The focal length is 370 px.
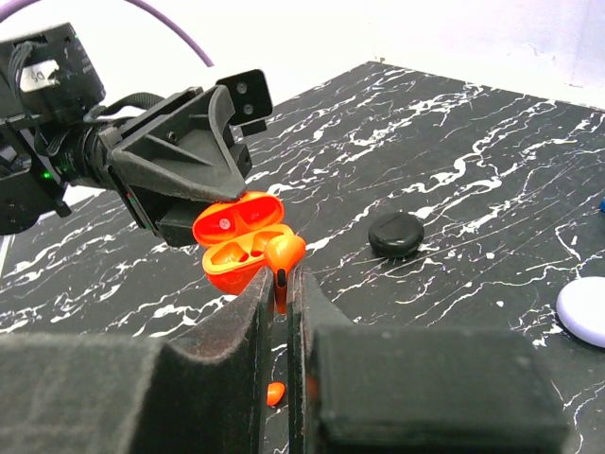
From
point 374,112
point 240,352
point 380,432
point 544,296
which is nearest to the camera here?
point 380,432

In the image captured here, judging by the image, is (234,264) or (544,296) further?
(544,296)

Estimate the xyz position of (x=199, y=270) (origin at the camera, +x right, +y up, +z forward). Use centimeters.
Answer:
(-10.9, -4.2, 39.2)

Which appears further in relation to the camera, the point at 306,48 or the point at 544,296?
the point at 306,48

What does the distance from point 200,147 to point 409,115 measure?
381 mm

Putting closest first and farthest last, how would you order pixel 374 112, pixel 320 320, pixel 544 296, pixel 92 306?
pixel 320 320
pixel 544 296
pixel 92 306
pixel 374 112

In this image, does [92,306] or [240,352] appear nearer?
[240,352]

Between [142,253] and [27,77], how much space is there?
0.24 m

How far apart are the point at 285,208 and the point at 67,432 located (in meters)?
0.41

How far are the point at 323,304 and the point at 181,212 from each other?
0.16 metres

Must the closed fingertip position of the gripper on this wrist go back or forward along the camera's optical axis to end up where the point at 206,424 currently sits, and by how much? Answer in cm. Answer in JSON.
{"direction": "back", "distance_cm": 10.1}

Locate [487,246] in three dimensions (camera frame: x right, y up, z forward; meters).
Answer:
(0.156, -0.013, 0.314)

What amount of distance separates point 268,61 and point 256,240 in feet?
1.89

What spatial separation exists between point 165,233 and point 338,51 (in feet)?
2.05

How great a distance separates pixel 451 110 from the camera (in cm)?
50.6

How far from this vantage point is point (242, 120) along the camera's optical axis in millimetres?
315

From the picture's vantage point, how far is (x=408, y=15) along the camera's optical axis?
633 millimetres

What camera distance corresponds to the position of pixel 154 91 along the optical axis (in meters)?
0.61

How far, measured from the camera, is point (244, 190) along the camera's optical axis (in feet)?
0.63

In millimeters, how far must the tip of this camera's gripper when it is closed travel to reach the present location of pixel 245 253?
44

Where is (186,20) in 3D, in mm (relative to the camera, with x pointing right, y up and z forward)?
(-185, 333, 584)

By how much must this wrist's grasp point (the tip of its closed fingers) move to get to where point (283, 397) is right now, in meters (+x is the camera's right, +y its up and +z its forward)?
(-0.006, -0.101, 0.112)

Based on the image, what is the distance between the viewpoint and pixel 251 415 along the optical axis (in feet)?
0.23

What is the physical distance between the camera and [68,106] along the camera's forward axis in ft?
0.83

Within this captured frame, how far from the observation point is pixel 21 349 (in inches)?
1.28

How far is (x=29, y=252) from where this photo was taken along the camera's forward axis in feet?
1.72

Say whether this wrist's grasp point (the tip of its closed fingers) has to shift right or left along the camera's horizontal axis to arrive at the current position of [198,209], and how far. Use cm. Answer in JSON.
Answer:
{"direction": "left", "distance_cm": 5.7}
